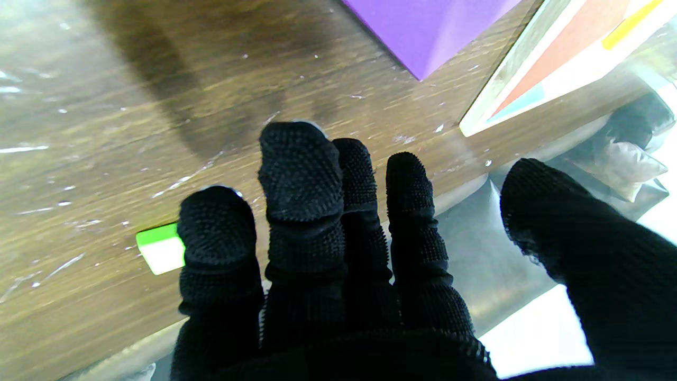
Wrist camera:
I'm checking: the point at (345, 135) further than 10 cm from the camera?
yes
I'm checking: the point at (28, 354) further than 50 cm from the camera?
no
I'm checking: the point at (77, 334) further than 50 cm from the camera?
no
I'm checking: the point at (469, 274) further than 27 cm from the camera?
yes
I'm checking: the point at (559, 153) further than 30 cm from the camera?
yes
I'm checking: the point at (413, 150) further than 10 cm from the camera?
yes
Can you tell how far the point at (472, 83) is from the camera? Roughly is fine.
17 cm
